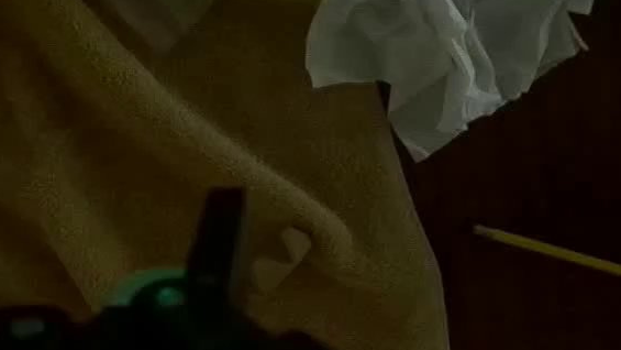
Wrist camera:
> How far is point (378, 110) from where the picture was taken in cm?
53.3
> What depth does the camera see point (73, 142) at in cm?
50.4
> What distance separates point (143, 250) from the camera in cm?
53.7
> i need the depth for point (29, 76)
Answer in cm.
48.4
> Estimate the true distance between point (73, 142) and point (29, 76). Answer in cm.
4.9
